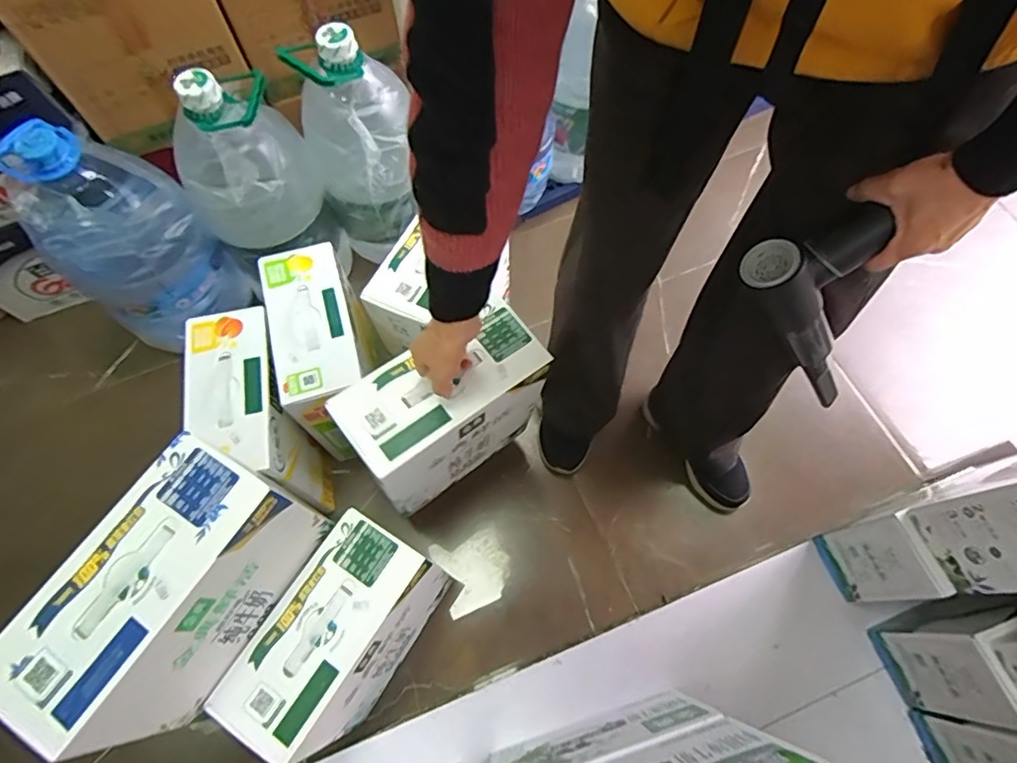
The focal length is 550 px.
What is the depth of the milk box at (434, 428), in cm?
78.3
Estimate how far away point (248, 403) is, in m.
0.84
